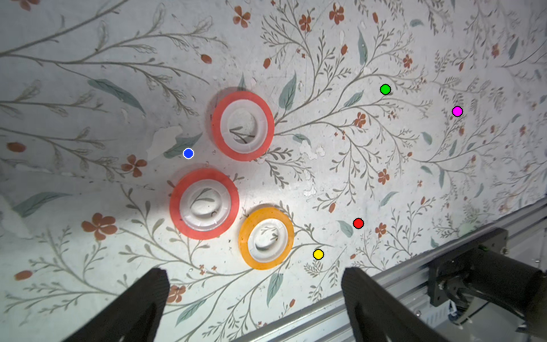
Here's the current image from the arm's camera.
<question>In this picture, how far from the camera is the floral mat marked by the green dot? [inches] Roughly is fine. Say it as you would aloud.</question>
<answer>eight inches</answer>
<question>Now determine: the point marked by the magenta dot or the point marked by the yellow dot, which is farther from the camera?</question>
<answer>the point marked by the magenta dot</answer>
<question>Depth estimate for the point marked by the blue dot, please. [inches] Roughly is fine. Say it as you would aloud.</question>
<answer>six inches</answer>
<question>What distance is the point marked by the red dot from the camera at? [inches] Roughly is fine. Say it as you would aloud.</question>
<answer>nine inches</answer>
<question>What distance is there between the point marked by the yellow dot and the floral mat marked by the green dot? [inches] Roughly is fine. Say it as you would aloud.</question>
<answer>seven inches</answer>
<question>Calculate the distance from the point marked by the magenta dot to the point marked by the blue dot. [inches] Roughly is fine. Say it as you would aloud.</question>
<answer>thirteen inches</answer>
